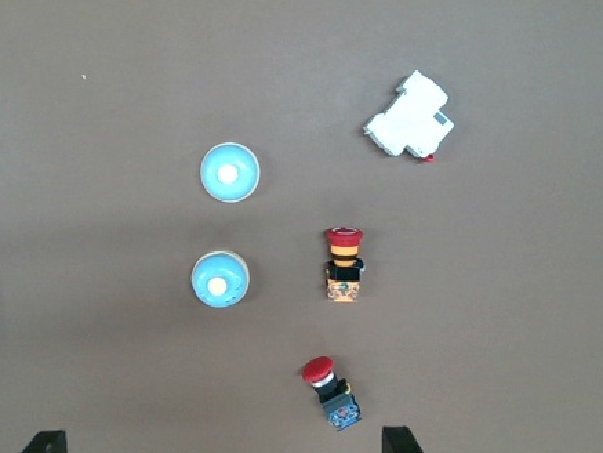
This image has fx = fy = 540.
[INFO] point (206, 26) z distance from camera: 557mm
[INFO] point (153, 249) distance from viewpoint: 590mm
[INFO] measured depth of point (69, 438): 622mm
